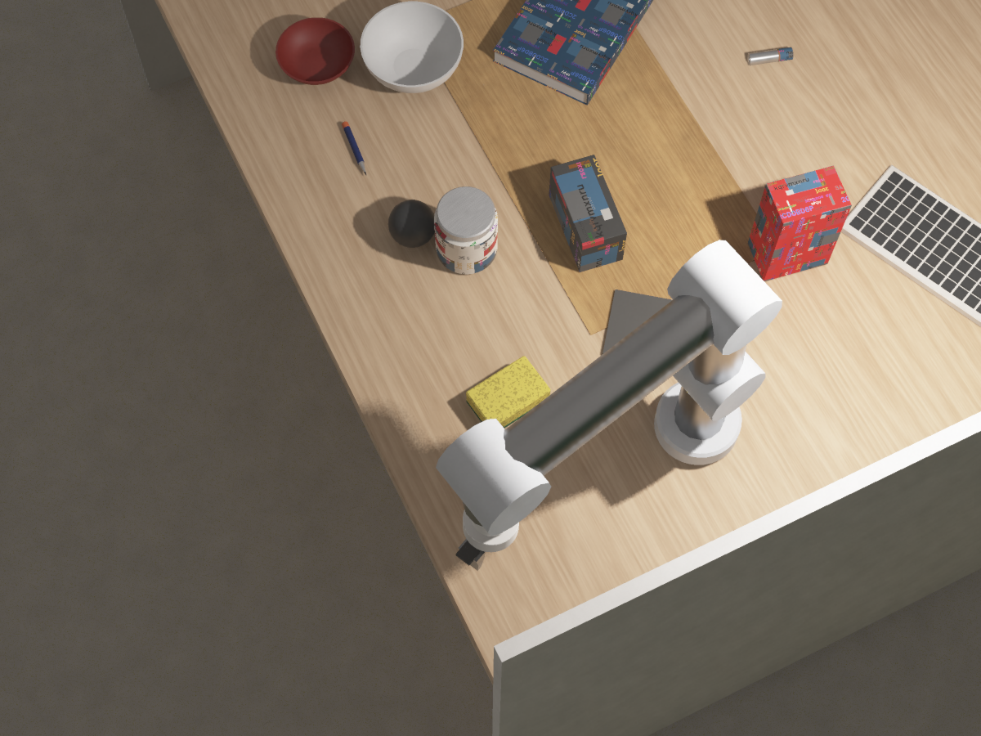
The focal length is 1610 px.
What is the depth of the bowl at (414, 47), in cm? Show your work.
Physical span ≈ 14.9 cm
Endpoints: (360, 47), (463, 47)
Span in pixels = 463 − 360 = 103 px
Distance = focal length × physical span ÷ span in pixels = 1610 × 14.9 ÷ 103 = 232.9 cm
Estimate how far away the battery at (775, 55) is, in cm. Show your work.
Physical span ≈ 6.8 cm
Endpoints: (747, 59), (792, 53)
Span in pixels = √((792 − 747)² + (59 − 53)²) = 45 px
Distance = focal length × physical span ÷ span in pixels = 1610 × 6.8 ÷ 45 = 243.3 cm
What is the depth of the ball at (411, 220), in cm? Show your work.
Physical span ≈ 6.5 cm
Endpoints: (411, 199), (411, 247)
Span in pixels = 247 − 199 = 48 px
Distance = focal length × physical span ÷ span in pixels = 1610 × 6.5 ÷ 48 = 218.0 cm
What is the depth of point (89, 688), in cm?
278.1
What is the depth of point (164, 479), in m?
2.937
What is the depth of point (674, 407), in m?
2.123
